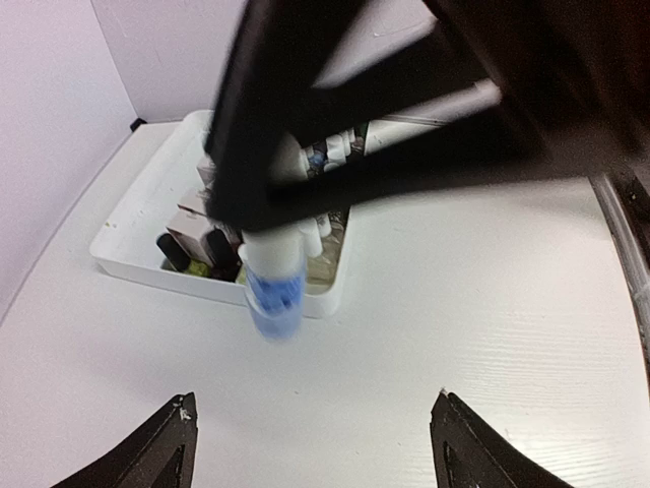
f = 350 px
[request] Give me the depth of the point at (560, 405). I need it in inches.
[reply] around 7.9 in
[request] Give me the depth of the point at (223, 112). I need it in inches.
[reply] around 2.1 in
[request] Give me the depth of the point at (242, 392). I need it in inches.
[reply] around 9.7 in
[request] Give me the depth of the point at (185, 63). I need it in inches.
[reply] around 18.8 in
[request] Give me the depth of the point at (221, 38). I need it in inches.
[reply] around 17.1 in
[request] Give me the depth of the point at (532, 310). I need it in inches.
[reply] around 10.1 in
